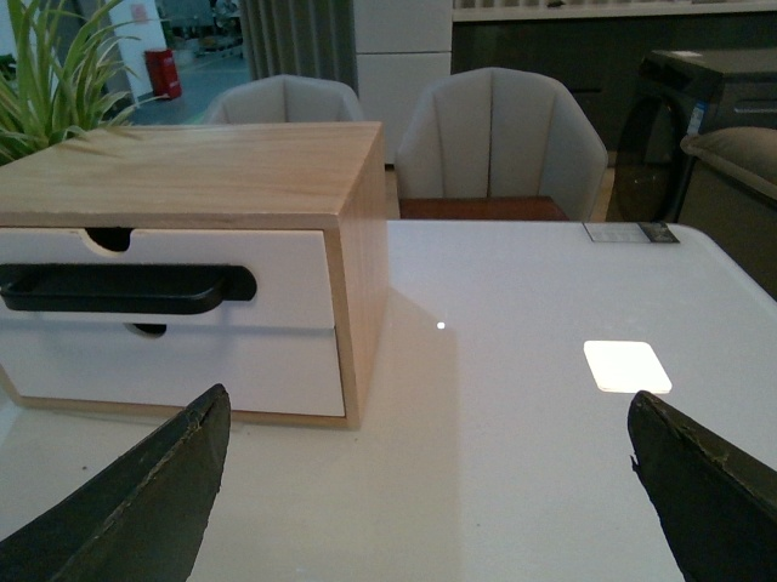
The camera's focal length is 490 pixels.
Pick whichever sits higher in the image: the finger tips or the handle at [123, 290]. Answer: the handle at [123, 290]
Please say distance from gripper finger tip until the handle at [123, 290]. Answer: 30.6cm
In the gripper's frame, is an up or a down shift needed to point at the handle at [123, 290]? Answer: down
